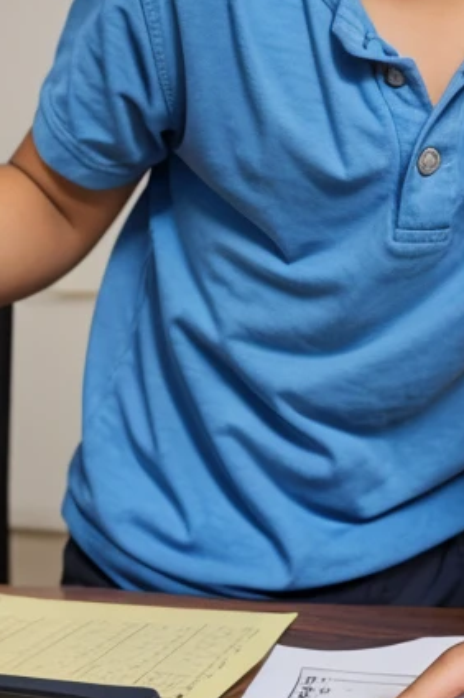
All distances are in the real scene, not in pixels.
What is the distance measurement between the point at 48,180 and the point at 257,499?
0.24 m

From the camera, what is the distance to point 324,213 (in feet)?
2.62

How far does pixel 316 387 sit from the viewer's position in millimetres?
805

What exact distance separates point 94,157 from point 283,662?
39 centimetres

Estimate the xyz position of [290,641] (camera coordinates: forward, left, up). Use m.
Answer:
(0.60, -0.02, -0.12)

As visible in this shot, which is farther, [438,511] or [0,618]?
[438,511]

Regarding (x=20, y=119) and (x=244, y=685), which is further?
(x=20, y=119)

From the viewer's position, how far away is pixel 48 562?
2495 millimetres

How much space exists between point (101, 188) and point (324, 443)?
0.70 feet

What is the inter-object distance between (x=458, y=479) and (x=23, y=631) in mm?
299

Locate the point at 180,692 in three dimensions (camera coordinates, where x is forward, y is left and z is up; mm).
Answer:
(530, 18, -121)

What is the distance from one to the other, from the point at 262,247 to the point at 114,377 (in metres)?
0.14

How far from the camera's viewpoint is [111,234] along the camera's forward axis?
8.92ft

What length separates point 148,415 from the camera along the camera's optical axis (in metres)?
0.88

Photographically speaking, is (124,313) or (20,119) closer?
(124,313)

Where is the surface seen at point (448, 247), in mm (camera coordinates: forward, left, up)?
(780, -119, 55)

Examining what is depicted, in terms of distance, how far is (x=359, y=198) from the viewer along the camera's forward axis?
2.57 feet

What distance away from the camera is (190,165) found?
0.85 m

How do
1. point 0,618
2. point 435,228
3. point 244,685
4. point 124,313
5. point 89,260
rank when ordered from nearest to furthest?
point 244,685 → point 0,618 → point 435,228 → point 124,313 → point 89,260

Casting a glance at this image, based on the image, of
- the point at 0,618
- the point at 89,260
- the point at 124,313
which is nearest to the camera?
the point at 0,618

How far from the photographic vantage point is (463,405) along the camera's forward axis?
0.82 meters

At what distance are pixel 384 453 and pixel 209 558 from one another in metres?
0.11

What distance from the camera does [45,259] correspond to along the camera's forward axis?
88 cm
